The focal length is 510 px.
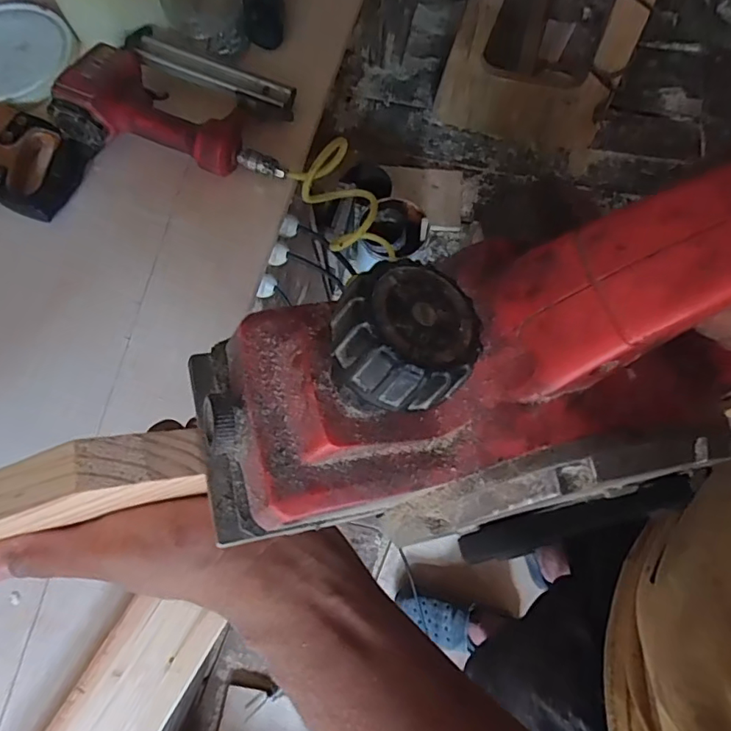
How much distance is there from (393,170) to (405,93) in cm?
38.0

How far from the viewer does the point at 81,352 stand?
0.541 metres

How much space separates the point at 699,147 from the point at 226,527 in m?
1.916

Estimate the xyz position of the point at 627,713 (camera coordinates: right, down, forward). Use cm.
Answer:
(19.6, 26.0, 38.4)

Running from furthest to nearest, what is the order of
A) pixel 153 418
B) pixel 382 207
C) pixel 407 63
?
pixel 407 63 > pixel 382 207 > pixel 153 418

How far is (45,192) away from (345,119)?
126.4 centimetres

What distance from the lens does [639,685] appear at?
0.383m

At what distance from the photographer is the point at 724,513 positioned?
11.15 inches

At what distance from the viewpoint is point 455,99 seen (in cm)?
155.4

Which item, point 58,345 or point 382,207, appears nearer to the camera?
point 58,345

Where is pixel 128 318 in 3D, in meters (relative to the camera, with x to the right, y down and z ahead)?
(-0.253, -0.051, 0.549)

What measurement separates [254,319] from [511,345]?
9.0 centimetres

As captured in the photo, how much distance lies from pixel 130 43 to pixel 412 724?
72.2cm

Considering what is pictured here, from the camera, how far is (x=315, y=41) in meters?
0.682

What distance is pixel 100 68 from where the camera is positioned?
0.560 meters

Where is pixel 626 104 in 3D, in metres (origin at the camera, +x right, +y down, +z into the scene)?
(0.857, -0.860, 1.691)

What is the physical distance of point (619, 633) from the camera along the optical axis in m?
0.412

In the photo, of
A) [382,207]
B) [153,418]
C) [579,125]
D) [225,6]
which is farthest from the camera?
[579,125]

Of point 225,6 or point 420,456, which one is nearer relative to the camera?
point 420,456

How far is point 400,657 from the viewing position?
0.212 meters

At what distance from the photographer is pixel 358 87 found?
168.8 cm

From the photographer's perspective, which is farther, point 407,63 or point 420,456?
point 407,63

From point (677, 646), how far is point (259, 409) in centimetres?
28.8
